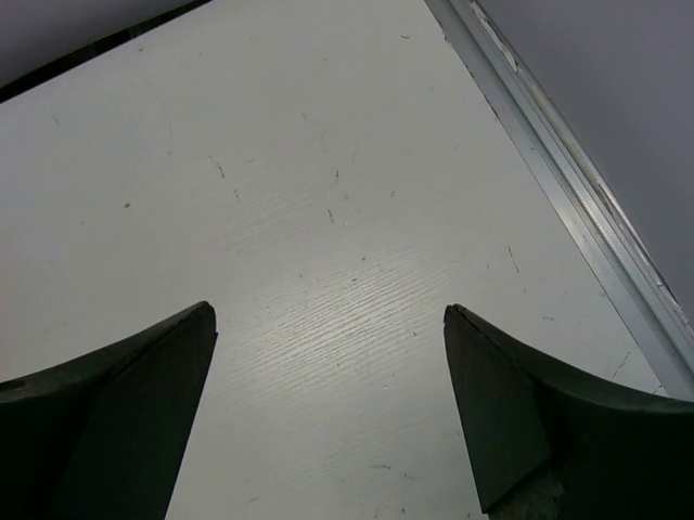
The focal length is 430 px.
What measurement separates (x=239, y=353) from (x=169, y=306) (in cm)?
9.0

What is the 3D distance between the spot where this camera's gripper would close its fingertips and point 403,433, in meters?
0.24

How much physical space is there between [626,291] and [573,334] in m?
0.06

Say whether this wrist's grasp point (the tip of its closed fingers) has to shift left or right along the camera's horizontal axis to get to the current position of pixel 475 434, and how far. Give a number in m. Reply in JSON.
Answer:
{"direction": "right", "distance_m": 0.041}

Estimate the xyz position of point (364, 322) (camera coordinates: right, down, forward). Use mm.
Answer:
(16, 50, 382)

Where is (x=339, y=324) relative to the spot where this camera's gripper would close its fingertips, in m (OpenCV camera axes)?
(-0.001, 0.036, 0.236)

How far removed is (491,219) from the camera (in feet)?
1.27

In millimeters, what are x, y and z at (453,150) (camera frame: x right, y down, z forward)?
(103, -113, 410)

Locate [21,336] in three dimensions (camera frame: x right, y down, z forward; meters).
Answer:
(-0.341, 0.073, 0.439)

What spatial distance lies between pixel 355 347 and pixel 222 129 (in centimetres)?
27.6

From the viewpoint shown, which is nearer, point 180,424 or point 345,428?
point 180,424

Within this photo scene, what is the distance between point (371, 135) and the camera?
429 mm

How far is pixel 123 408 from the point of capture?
8.7 centimetres

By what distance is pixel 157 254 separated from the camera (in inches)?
17.14

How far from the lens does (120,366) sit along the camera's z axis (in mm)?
88

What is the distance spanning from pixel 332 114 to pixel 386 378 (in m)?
0.27

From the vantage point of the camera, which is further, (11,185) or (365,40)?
(11,185)

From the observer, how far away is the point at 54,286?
447 millimetres

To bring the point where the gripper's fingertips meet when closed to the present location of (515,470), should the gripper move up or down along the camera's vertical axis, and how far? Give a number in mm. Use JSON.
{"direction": "down", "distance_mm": 27}

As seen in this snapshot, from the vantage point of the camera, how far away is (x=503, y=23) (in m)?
0.46

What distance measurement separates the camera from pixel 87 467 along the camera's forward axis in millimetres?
75

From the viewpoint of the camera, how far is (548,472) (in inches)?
2.96

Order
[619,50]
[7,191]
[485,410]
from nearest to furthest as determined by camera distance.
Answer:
[485,410], [619,50], [7,191]

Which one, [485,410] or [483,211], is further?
[483,211]

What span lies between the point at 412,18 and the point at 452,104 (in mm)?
117

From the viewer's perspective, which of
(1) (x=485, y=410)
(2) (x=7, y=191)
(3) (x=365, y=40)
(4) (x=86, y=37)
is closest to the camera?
(1) (x=485, y=410)

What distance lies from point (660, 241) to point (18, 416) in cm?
45.0
